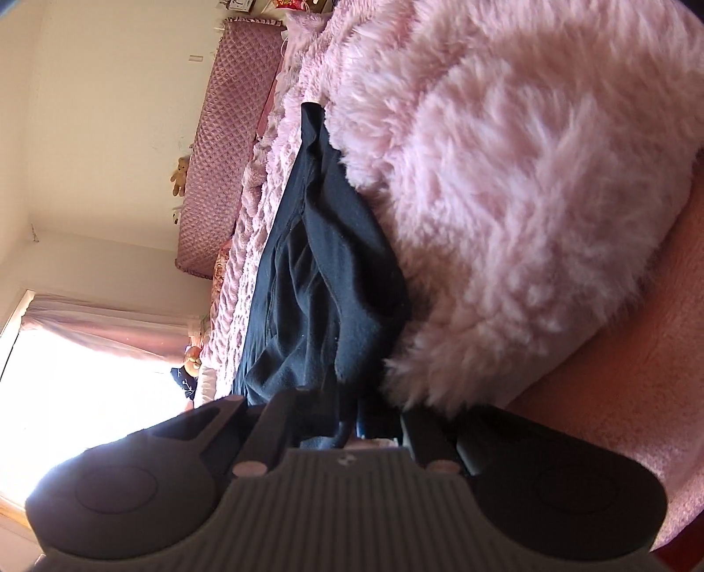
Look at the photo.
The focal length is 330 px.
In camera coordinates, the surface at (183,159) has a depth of 2126 millimetres.
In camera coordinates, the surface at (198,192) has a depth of 2114 millimetres.
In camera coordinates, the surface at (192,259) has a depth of 2455 millimetres.
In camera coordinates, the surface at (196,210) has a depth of 2195 millimetres.
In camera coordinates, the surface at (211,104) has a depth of 1720 millimetres.
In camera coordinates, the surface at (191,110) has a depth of 1916 millimetres.
